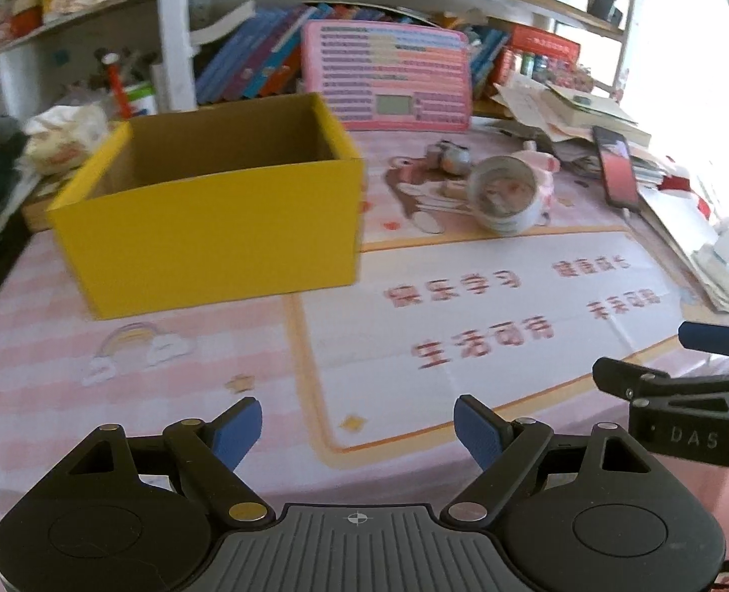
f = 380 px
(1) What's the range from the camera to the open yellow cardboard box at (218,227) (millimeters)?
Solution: 252 millimeters
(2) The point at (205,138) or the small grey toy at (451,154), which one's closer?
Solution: the point at (205,138)
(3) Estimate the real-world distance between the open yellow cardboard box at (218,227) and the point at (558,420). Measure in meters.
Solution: 0.287 meters
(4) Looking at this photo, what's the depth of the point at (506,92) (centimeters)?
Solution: 64.9 centimeters
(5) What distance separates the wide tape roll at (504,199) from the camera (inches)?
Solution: 16.1 inches
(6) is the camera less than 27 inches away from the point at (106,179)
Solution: yes
